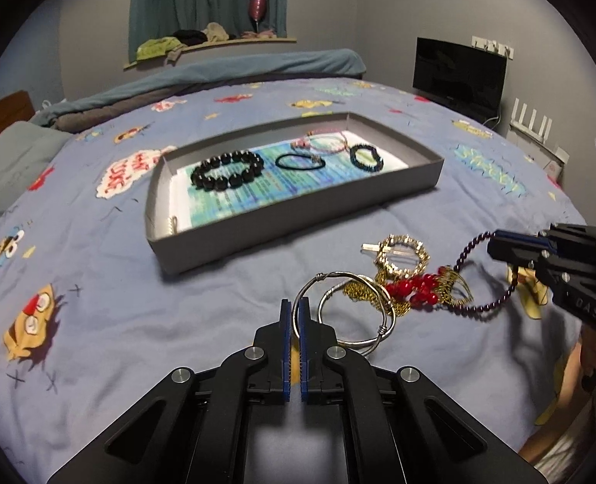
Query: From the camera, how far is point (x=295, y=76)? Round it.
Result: approximately 97 cm
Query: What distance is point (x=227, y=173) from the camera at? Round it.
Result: approximately 27 cm
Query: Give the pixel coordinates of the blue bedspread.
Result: (x=103, y=309)
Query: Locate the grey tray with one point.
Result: (x=296, y=222)
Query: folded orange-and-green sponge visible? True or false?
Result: false
